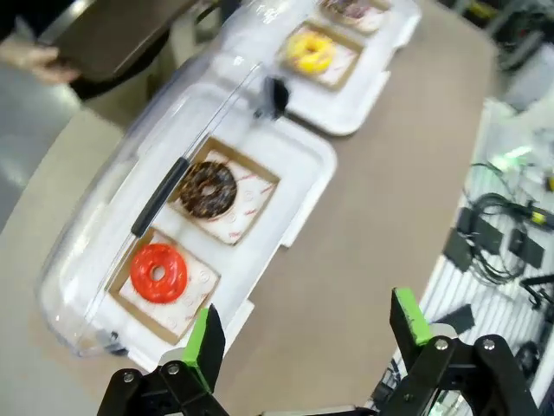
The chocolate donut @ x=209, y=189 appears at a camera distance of 0.476 m.
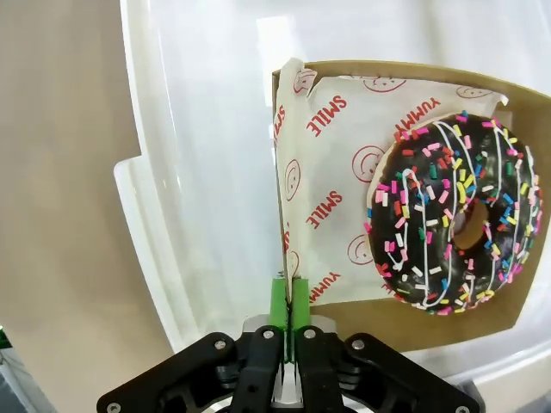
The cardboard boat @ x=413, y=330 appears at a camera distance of 0.147 m.
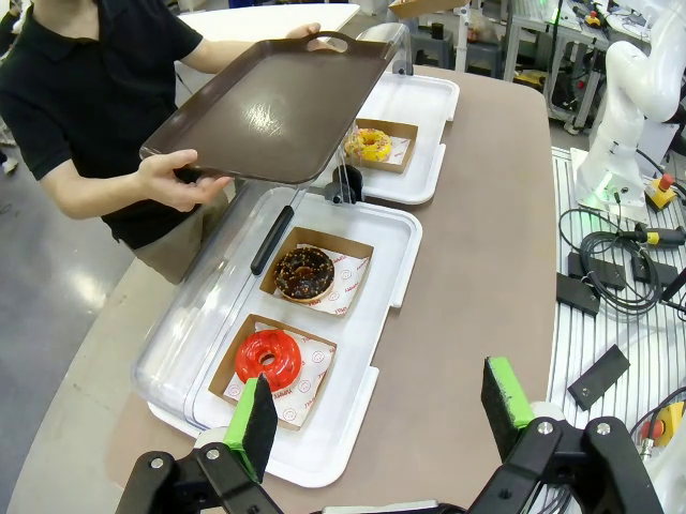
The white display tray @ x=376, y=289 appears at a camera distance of 0.591 m.
